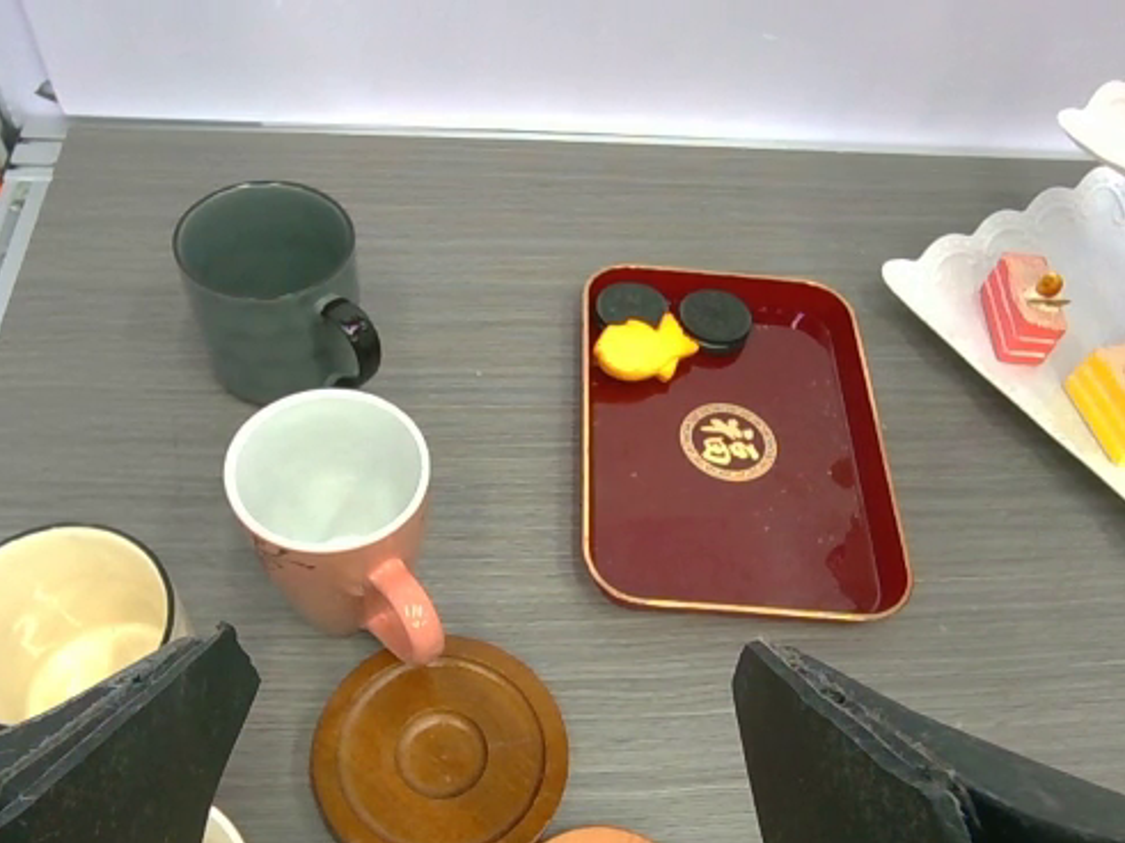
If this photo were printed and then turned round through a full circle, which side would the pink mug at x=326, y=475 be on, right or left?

left

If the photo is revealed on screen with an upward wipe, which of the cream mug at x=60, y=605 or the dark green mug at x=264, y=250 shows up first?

the cream mug

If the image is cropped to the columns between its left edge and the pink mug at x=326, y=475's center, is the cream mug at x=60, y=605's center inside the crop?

yes

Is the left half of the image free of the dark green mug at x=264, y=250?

no

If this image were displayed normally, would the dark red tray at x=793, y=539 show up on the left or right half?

right

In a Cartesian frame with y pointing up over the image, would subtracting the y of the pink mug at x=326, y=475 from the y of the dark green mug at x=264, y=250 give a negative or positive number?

positive

